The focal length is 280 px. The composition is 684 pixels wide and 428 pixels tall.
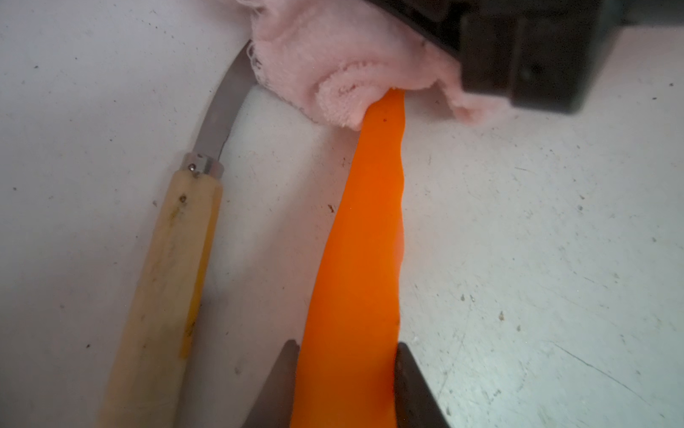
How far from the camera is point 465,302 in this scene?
5.46 inches

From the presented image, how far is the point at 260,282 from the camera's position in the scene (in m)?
0.128

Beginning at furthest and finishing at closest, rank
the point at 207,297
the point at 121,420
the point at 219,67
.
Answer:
the point at 219,67
the point at 207,297
the point at 121,420

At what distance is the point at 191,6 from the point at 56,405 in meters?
0.179

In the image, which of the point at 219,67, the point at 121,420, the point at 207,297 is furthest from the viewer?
the point at 219,67

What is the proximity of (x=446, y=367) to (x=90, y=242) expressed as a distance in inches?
6.44

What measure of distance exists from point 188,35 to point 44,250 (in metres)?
0.115

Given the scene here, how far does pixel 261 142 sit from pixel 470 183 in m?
0.110

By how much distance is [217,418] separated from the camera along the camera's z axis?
0.117 metres

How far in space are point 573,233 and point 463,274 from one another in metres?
0.068

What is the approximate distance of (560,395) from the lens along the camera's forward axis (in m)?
0.137

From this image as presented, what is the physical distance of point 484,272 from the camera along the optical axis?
0.468ft

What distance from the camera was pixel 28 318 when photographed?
114 millimetres

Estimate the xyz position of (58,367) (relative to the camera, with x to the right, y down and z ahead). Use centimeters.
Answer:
(-10.9, 5.5, 11.2)

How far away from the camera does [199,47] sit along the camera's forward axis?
0.145 m

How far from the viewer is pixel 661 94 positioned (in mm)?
182

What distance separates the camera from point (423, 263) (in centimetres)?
13.9

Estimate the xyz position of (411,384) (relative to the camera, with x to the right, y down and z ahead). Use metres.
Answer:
(0.018, 0.042, 0.078)

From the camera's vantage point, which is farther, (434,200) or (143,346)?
(434,200)

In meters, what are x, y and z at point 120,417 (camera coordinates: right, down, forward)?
(-0.072, 0.062, 0.096)

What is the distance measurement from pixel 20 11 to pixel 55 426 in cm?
18.0

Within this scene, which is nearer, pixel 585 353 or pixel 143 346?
pixel 143 346

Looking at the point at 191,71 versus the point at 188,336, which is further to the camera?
the point at 191,71
